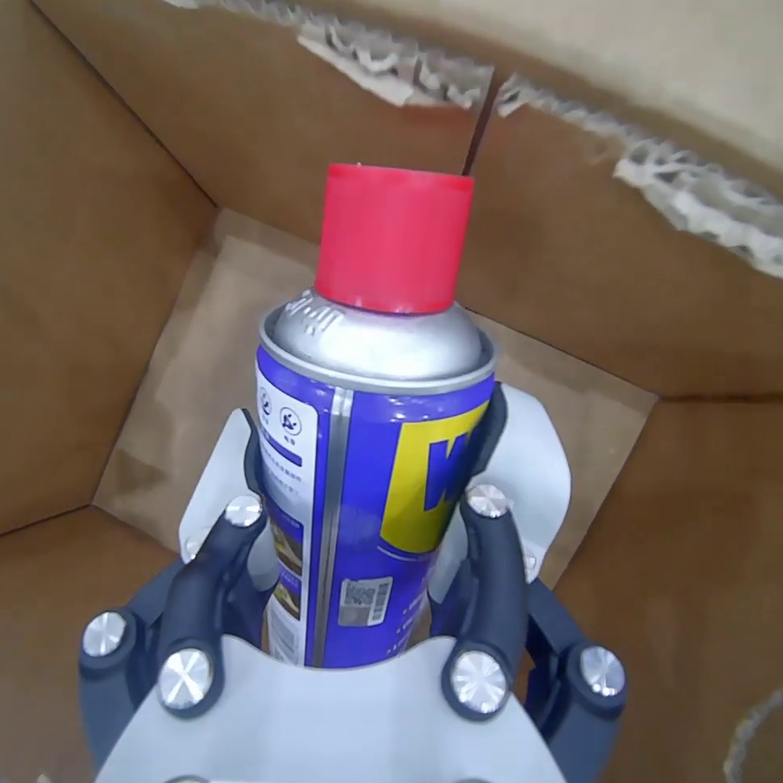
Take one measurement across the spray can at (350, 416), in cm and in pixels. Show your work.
True span ≈ 5.5 cm
Edges: (258, 416), (481, 416)
Span in the image = 481 - 258 = 223 px
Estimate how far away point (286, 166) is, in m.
0.160
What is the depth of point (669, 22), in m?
0.065
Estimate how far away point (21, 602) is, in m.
0.169
